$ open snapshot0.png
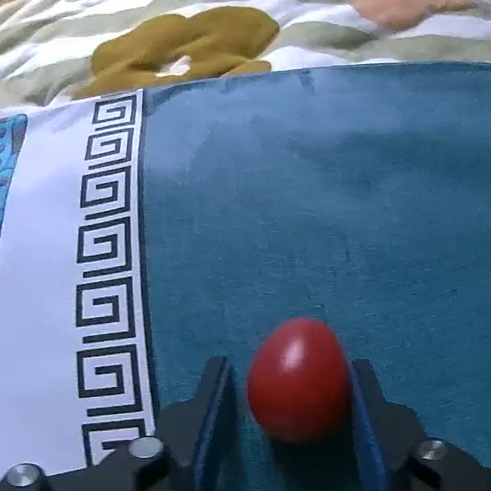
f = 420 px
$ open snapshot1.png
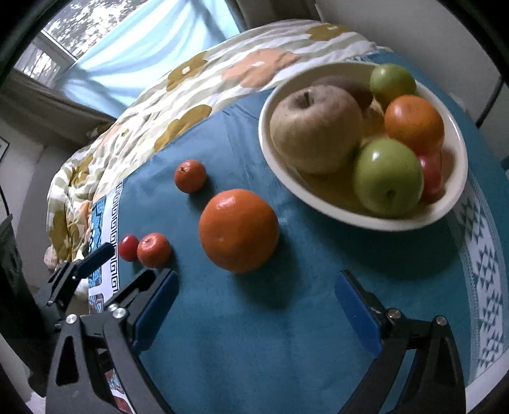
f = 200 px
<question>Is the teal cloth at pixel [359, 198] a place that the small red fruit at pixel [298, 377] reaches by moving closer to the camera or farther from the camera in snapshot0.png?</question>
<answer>Farther.</answer>
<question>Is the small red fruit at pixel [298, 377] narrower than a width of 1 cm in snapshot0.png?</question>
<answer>No.</answer>
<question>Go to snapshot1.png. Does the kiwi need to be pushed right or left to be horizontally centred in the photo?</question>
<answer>Left.</answer>
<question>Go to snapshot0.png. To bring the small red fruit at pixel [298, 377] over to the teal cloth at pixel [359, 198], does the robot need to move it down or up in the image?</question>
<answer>Up.</answer>
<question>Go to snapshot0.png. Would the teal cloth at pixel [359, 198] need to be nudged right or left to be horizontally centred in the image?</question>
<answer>Left.</answer>
